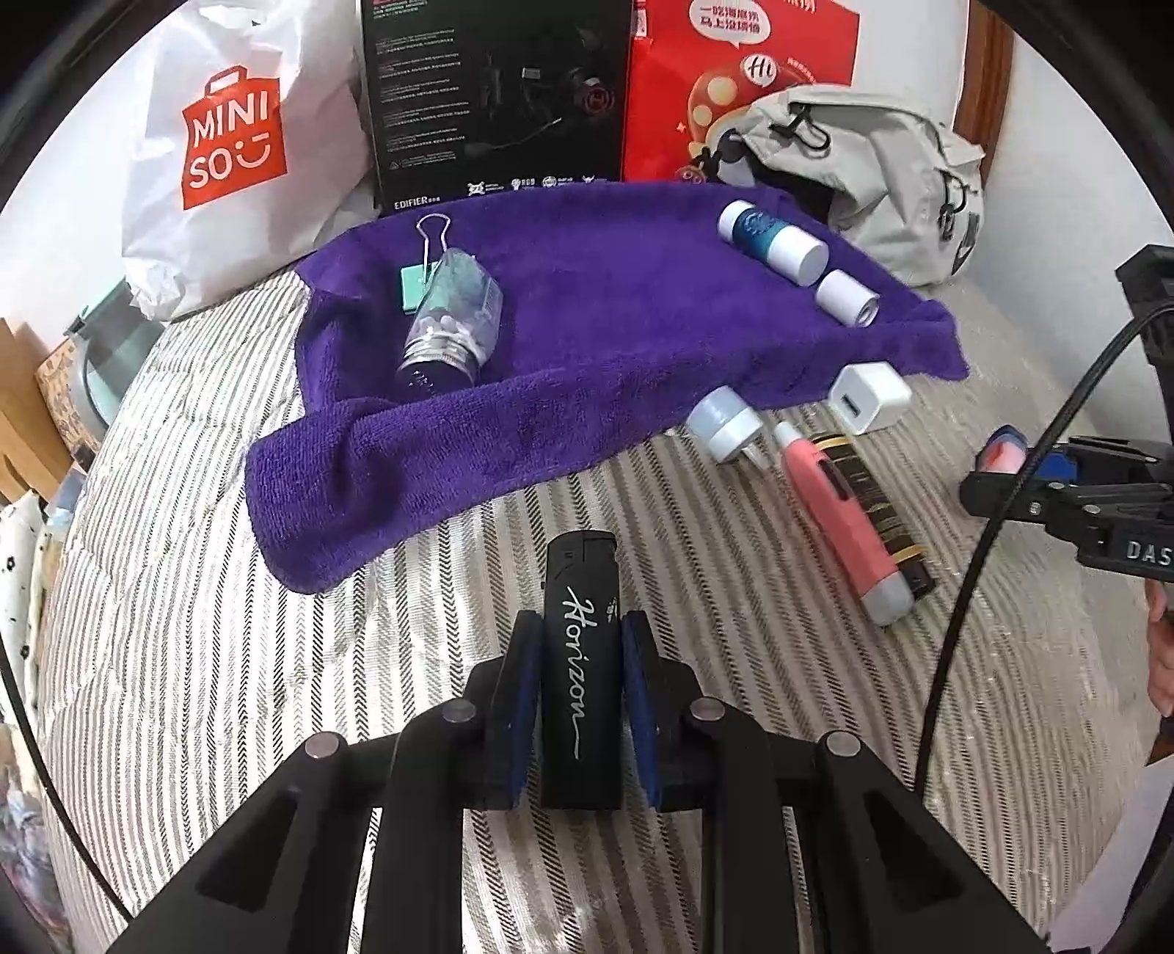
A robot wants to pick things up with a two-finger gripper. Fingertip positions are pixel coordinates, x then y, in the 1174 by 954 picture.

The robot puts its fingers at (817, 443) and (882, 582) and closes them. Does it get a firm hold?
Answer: No

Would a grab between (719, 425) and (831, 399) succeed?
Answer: No

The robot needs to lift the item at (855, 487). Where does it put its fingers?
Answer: [[798, 533], [896, 497]]

